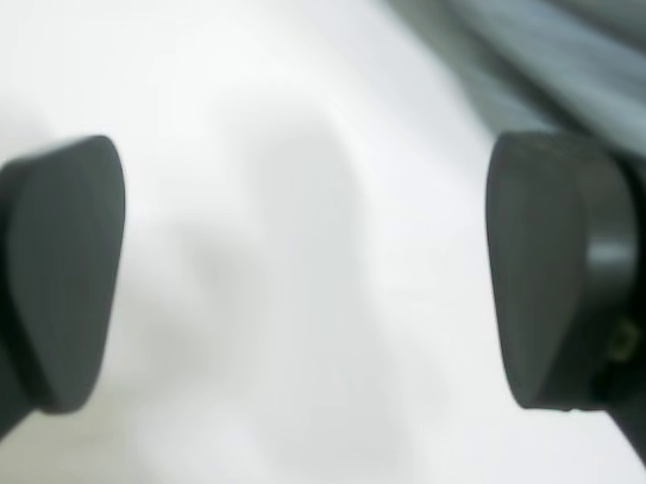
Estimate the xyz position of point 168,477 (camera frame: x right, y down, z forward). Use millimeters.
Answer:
(-36, 55, 154)

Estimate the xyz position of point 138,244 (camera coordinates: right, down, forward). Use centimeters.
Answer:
(-4.7, 0.1, 16.7)

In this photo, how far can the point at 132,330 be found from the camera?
0.16 m

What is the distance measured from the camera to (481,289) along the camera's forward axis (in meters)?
0.17

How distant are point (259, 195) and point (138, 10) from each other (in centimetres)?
6.6

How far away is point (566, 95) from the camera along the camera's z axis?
0.16 meters

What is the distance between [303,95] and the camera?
176 mm

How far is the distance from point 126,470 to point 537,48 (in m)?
0.15

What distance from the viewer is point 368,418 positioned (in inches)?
6.23

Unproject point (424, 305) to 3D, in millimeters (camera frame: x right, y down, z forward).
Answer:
(25, 16, 164)

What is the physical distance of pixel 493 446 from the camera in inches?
6.19

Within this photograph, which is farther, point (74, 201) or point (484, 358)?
point (484, 358)

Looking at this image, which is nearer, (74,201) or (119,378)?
(74,201)

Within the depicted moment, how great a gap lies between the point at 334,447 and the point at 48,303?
0.09m

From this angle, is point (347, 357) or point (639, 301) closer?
point (639, 301)

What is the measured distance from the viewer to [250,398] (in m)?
0.16

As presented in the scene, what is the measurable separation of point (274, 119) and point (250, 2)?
3.7 cm

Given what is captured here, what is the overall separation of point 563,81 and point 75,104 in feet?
0.42

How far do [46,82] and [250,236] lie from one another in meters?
0.07

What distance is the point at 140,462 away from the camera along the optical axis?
0.15m

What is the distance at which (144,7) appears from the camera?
0.18 meters
